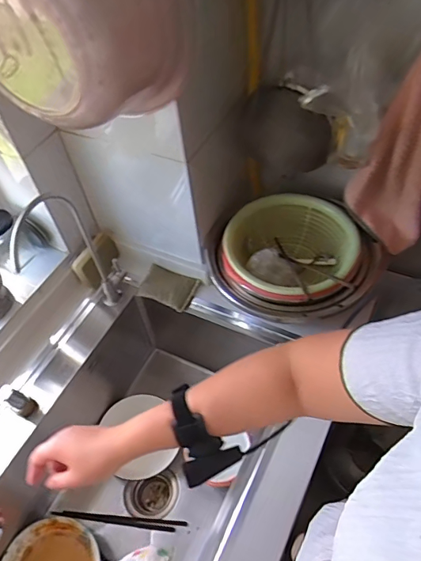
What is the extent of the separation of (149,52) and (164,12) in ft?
0.14

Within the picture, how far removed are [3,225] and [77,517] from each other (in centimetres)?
59.8

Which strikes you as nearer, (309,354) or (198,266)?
(309,354)

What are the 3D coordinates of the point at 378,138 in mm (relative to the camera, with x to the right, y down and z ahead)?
(270, -226, 723)

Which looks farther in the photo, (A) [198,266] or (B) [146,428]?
(A) [198,266]

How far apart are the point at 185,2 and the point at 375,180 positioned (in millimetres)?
424

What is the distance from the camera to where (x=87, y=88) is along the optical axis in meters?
0.52

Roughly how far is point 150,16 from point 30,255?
571mm

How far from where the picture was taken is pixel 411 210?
781 mm

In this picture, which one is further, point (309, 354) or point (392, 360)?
point (309, 354)

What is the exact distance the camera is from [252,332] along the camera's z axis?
2.825ft

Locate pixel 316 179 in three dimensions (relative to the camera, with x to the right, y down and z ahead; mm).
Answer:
(217, -206, 919)

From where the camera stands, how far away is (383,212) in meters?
0.83

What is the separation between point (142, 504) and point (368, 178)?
771 mm

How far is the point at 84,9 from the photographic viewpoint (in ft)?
1.51

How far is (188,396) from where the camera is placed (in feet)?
1.59

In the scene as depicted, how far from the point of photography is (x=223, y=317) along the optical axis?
88.1 cm

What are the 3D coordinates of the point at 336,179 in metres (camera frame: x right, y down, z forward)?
(0.255, -0.203, 0.904)

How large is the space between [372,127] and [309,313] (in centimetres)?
30.6

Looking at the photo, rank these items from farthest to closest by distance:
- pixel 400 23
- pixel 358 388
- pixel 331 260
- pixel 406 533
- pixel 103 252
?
pixel 103 252
pixel 331 260
pixel 400 23
pixel 358 388
pixel 406 533

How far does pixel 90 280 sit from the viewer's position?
92.4 centimetres

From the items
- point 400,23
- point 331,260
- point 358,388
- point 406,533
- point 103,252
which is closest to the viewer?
point 406,533

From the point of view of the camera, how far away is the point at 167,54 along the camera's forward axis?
21.16 inches
